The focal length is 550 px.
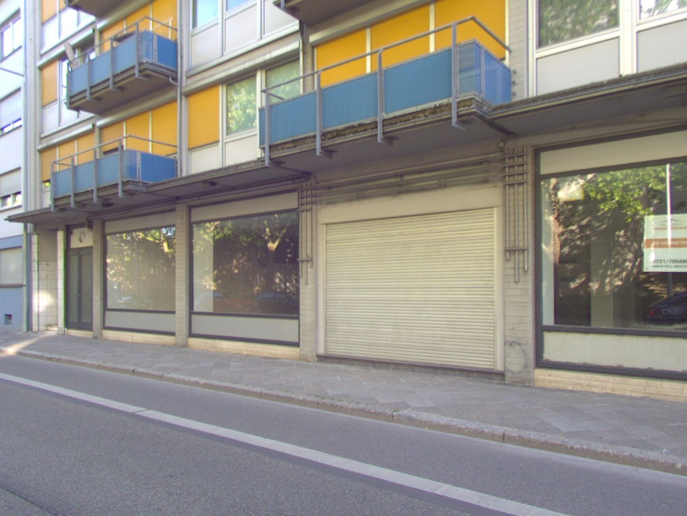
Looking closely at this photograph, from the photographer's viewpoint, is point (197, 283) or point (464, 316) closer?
point (464, 316)

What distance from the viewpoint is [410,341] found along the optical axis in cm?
930

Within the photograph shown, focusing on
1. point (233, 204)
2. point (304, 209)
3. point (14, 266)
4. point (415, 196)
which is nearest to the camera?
point (415, 196)

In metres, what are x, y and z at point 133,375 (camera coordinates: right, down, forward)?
(-3.96, 2.14, 9.88)

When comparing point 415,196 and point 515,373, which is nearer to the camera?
point 515,373

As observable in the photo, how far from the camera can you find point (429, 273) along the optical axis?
911 centimetres

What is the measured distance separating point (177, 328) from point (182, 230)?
2.31 meters

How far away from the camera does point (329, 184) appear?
10.4 metres

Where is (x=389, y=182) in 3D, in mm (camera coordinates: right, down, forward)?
(766, -1248, 9488)

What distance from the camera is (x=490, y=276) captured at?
28.1 ft

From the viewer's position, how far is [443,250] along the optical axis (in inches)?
356

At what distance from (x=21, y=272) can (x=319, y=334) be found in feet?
44.0

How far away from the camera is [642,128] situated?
7.49 m

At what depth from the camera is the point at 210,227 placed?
43.9 feet

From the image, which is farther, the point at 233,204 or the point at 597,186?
the point at 233,204

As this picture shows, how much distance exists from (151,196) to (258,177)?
3.35 m

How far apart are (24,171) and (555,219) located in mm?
16805

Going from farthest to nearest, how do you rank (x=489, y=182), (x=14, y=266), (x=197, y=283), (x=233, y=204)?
1. (x=14, y=266)
2. (x=197, y=283)
3. (x=233, y=204)
4. (x=489, y=182)

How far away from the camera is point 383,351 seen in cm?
955

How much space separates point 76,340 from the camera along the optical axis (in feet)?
50.8

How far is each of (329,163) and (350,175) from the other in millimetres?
480

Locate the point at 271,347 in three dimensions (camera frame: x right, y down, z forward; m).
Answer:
(-1.50, 1.79, 11.14)

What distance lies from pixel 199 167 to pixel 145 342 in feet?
15.5
